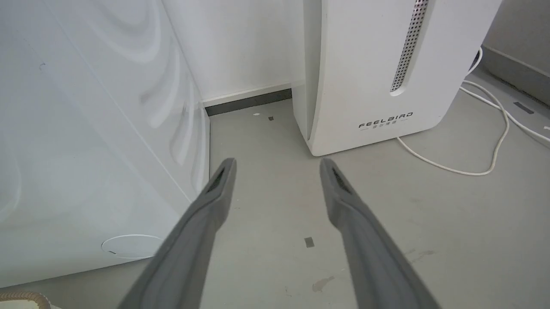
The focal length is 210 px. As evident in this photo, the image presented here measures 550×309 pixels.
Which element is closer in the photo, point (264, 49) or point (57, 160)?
point (57, 160)

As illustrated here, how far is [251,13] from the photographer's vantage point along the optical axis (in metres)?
0.608

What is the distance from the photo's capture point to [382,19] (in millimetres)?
341

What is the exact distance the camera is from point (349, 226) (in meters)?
0.078

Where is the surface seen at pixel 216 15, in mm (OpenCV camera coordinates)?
(-165, -395, 598)

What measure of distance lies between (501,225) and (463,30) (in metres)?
0.406

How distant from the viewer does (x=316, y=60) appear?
41.8 cm

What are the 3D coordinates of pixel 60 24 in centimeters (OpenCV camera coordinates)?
(-19.9, -12.0, 18.4)

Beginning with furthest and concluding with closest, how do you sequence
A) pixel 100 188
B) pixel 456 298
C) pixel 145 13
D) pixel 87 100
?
pixel 145 13
pixel 456 298
pixel 100 188
pixel 87 100

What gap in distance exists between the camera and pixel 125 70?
0.940ft

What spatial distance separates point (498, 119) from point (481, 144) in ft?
0.501

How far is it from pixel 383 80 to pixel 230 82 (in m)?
0.505

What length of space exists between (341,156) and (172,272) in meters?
0.586

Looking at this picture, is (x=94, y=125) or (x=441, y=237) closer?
(x=94, y=125)

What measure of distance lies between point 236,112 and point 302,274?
0.606 m

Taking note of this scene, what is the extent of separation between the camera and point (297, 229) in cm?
47.5

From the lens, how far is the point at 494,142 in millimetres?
562

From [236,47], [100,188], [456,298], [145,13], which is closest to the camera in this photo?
[100,188]

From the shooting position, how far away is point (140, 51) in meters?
0.350

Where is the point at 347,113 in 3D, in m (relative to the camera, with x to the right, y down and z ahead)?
(0.170, -0.091, 0.485)

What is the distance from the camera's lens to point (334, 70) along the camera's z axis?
39.5 centimetres

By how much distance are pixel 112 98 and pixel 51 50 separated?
0.078m
